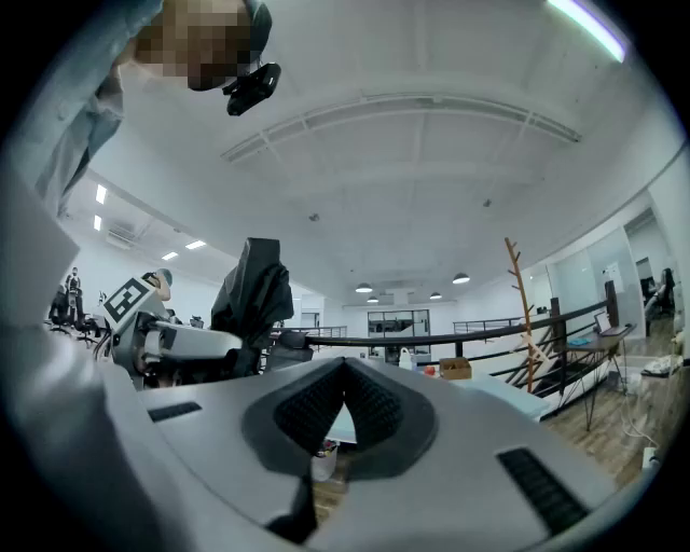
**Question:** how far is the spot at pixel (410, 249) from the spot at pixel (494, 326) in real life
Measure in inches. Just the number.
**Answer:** 153.9

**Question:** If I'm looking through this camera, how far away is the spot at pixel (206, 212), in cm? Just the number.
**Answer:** 183.4

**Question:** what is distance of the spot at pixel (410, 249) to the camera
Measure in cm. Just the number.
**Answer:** 494.5

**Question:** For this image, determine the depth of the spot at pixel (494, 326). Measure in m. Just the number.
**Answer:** 4.214

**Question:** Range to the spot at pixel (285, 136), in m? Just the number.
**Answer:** 1.660

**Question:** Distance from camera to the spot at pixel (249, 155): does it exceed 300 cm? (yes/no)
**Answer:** No.

